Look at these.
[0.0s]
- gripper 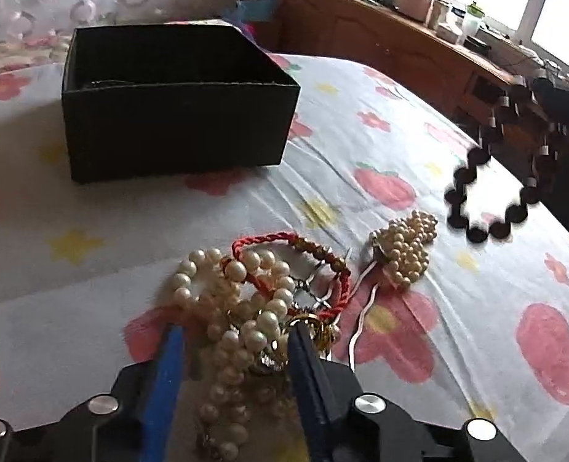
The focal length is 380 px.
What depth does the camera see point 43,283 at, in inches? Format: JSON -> {"result_in": 5.4}
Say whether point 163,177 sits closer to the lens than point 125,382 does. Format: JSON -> {"result": false}
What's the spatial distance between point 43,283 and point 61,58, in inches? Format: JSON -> {"result_in": 42.3}
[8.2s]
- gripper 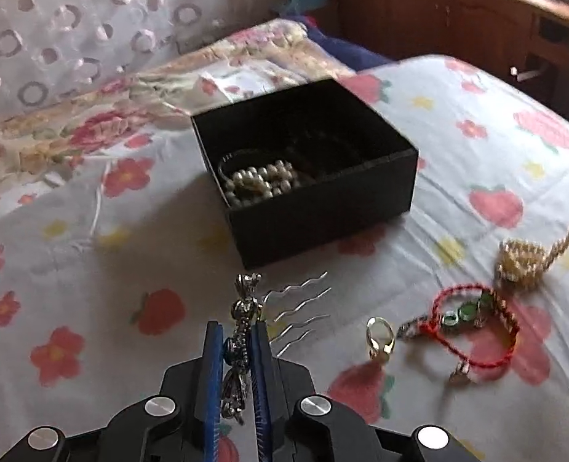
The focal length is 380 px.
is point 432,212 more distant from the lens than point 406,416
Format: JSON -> {"result": true}
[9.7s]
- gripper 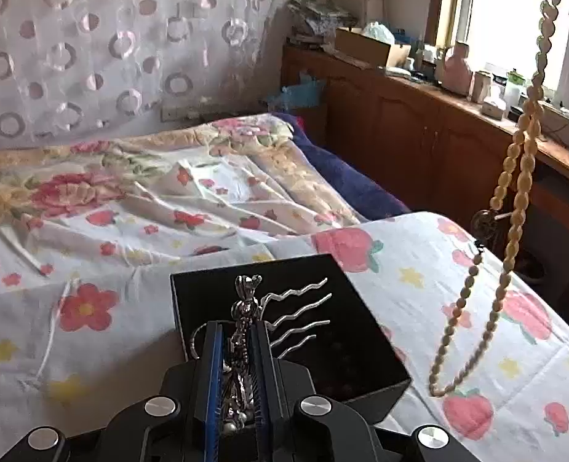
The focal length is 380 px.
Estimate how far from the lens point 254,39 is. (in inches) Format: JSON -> {"result_in": 75.6}
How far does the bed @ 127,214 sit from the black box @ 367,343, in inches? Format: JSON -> {"result_in": 29.5}
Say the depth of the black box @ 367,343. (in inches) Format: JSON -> {"result_in": 9.8}
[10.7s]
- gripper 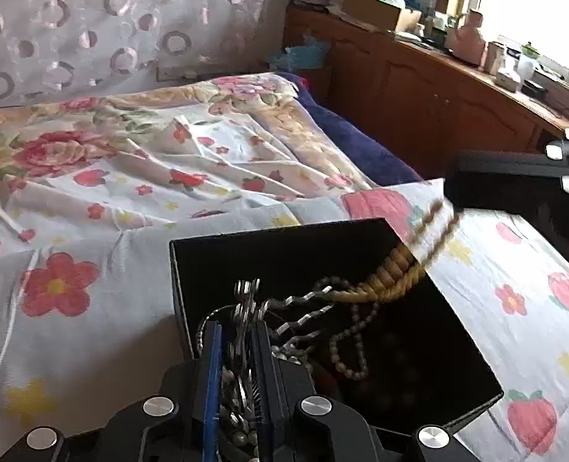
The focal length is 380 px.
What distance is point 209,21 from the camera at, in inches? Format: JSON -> {"result_in": 67.6}
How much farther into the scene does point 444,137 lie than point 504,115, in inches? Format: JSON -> {"result_in": 9.5}
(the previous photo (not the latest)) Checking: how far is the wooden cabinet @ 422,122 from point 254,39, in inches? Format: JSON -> {"result_in": 41.7}
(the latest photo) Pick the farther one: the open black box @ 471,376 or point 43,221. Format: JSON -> {"result": "point 43,221"}
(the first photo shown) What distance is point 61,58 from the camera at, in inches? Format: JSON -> {"result_in": 35.1}
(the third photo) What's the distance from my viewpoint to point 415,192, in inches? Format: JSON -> {"result_in": 62.0}
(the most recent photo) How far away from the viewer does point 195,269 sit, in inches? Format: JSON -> {"result_in": 7.4}
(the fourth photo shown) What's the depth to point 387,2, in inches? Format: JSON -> {"result_in": 56.1}
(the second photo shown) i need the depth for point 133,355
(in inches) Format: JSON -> {"result_in": 8.2}
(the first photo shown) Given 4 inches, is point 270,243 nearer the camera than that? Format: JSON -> {"result": false}
